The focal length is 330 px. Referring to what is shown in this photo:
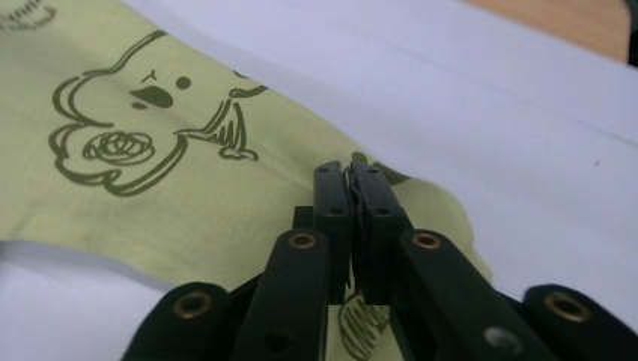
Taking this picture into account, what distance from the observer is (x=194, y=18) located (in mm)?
164

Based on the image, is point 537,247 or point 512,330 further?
point 537,247

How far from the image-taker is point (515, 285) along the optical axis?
151 mm

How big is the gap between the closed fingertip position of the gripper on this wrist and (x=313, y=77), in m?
0.079

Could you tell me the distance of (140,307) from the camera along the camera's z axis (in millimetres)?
110

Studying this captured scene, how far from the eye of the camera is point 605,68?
0.201m

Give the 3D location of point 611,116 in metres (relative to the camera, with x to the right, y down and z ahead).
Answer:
(0.172, -0.037, 0.191)

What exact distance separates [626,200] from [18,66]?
29.0cm

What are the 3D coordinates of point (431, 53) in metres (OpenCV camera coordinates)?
(0.063, -0.071, 0.182)

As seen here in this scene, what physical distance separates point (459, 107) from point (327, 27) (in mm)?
83

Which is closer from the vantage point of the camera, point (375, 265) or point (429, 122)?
point (375, 265)

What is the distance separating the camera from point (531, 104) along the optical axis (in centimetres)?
18.3

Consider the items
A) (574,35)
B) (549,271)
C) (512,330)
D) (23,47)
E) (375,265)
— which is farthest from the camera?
(574,35)

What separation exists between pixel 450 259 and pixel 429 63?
5.66 inches

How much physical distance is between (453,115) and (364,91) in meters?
0.049

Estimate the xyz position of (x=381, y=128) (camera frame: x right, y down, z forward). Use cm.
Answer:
(3.1, -2.6, 16.3)

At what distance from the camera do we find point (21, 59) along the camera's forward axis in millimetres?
126

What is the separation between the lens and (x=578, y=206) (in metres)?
0.169

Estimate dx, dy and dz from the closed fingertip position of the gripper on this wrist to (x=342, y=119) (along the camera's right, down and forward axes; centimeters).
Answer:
(0.3, -3.6, 4.8)

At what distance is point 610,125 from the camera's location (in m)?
0.189

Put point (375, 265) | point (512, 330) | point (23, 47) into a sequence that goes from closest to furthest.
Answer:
point (512, 330), point (375, 265), point (23, 47)

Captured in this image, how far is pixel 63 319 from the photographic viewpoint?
4.70 inches

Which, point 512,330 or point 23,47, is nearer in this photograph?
point 512,330

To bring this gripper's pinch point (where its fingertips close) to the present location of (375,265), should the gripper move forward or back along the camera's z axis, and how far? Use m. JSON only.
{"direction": "back", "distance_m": 0.033}

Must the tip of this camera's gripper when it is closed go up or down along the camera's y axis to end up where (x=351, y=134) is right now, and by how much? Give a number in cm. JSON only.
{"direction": "up", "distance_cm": 2.9}

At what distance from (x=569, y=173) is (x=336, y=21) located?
0.150m

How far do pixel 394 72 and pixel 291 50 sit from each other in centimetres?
5.6
